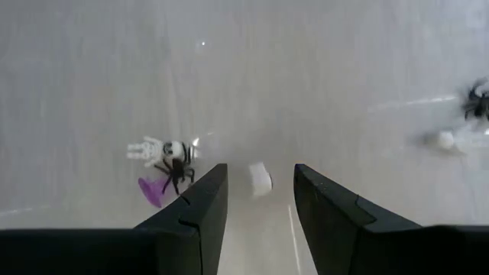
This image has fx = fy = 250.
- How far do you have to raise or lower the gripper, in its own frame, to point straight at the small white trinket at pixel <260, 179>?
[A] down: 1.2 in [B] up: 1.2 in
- A
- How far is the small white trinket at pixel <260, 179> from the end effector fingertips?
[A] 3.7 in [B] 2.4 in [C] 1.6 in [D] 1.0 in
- B
